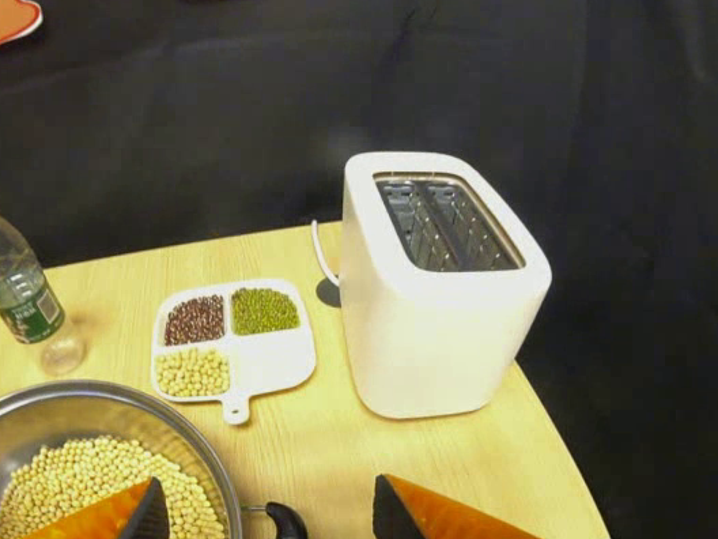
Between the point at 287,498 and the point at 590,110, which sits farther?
the point at 590,110

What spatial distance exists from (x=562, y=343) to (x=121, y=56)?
903 millimetres

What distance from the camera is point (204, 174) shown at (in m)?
0.55

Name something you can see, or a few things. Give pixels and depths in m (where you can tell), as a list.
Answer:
- bean tray (235,338)
- wooden table (399,453): 0.336 m

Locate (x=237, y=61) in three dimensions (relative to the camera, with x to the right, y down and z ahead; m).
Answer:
(-0.128, -0.281, 0.445)

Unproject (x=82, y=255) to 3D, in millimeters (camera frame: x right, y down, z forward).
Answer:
(-421, -32, 570)

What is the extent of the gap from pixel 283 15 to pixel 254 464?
530mm

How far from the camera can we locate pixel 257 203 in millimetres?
612

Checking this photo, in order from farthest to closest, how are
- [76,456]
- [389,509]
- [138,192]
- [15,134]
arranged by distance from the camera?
[138,192] → [15,134] → [76,456] → [389,509]

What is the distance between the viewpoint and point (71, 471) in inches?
10.64

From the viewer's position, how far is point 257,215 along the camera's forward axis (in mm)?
629

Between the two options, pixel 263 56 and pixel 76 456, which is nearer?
pixel 76 456

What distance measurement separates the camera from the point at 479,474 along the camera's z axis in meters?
0.32

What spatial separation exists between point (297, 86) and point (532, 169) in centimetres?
39.4

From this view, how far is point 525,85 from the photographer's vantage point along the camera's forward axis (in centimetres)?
55.4

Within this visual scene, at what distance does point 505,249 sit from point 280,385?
23.3 centimetres

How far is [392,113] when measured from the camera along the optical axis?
0.56 meters

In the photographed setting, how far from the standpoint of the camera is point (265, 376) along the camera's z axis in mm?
380
